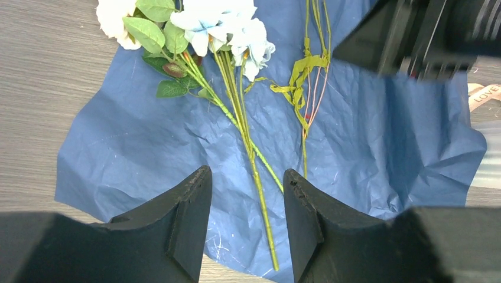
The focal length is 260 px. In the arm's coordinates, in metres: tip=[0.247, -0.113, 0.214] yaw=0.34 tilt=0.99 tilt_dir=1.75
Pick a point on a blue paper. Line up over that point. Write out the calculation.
Blue paper: at (397, 147)
Going straight down, the gripper lands at: (213, 171)
Error right in the picture ≈ 0.247 m
Error up in the picture ≈ 0.033 m
Picture right, in the arm's axes = (cos(yaw), sin(yaw)) = (cos(0.34), sin(0.34)) = (0.943, 0.333)
Picture up, in the arm's axes = (-sin(yaw), cos(yaw)) = (-0.333, 0.943)
Move = error right × picture right + error up × picture up = 0.247 × (0.943, 0.333) + 0.033 × (-0.333, 0.943) = (0.222, 0.113) m
Goal = tip + move = (0.247, -0.113) + (0.222, 0.113) = (0.469, 0.000) m
Length of the move = √(0.222² + 0.113²) = 0.249 m
Lined up to begin with (within 0.02 m)? 0.249 ≥ 0.02, so no
